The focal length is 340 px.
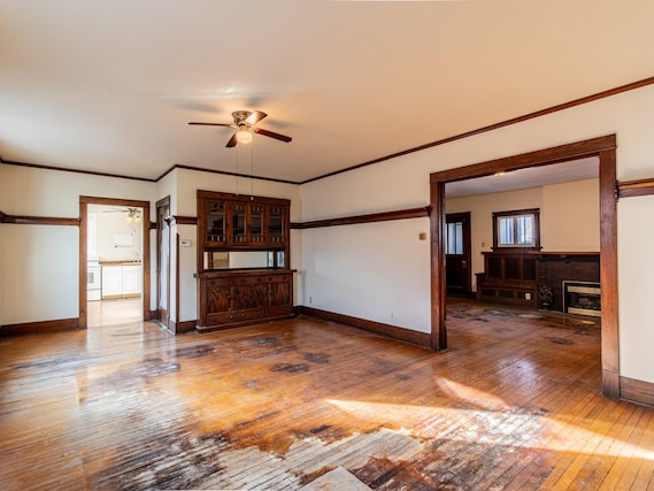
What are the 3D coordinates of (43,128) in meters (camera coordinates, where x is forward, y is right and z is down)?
(3.85, -3.37, -1.39)

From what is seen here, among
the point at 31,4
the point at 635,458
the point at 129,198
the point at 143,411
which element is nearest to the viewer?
the point at 31,4

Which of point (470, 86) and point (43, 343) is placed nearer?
point (470, 86)

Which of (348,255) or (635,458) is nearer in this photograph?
(635,458)

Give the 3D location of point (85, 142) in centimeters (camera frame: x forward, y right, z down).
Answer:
(435, -322, -137)

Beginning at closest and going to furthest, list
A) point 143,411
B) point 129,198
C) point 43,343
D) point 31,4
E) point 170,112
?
point 31,4, point 143,411, point 170,112, point 43,343, point 129,198

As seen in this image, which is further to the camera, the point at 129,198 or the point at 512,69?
the point at 129,198

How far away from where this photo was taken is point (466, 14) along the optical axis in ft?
7.14

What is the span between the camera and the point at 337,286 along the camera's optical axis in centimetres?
638

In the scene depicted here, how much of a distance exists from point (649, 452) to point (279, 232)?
19.0 feet

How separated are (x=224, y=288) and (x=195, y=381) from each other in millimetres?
2554

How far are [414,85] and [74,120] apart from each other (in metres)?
3.64

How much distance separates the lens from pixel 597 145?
334cm

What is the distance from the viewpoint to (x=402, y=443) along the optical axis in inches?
95.5

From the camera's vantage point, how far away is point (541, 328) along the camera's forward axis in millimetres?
6081

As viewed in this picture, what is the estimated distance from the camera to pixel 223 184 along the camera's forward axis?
615cm

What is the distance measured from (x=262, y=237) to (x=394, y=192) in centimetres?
274

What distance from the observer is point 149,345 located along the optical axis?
4.80 metres

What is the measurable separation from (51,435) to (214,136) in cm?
339

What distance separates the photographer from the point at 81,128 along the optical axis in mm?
3860

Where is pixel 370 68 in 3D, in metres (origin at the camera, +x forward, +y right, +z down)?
(2.78, 0.35, -1.44)

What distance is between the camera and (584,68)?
288 cm

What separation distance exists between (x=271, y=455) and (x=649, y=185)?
12.3 feet
